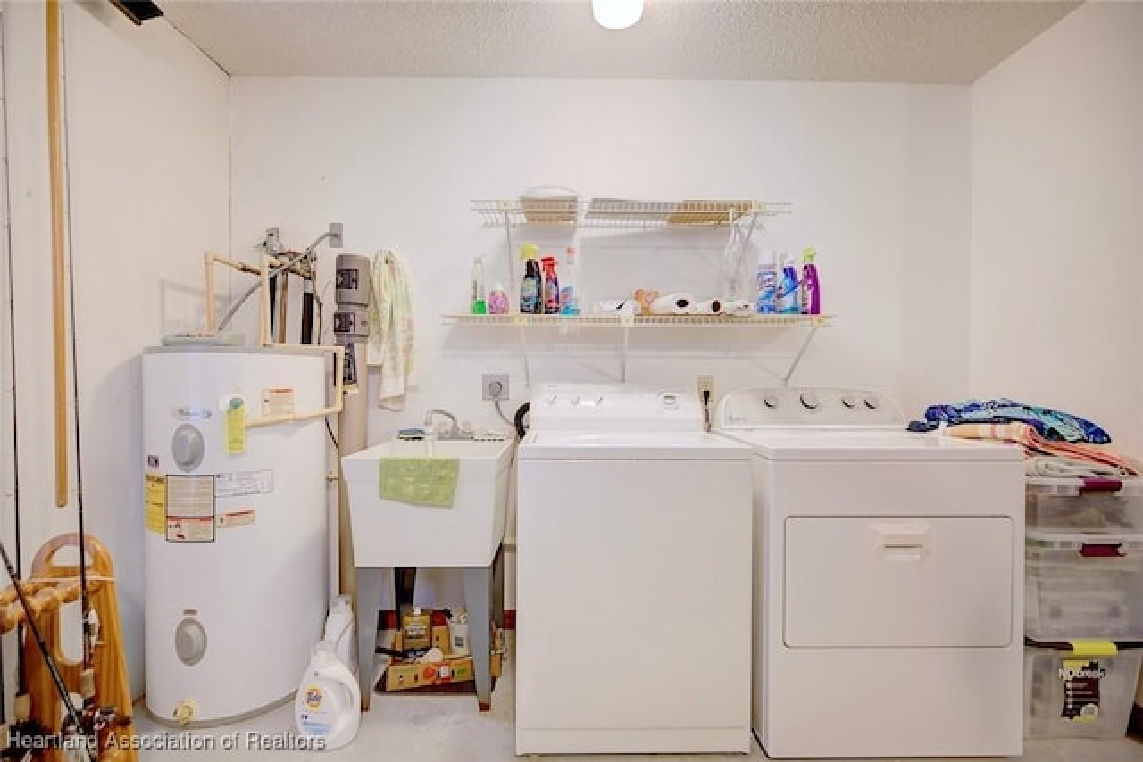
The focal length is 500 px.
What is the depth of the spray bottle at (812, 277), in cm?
182.0
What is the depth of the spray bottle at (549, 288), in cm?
183.4
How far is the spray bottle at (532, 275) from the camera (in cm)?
182.4
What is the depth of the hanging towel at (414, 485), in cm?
144.4
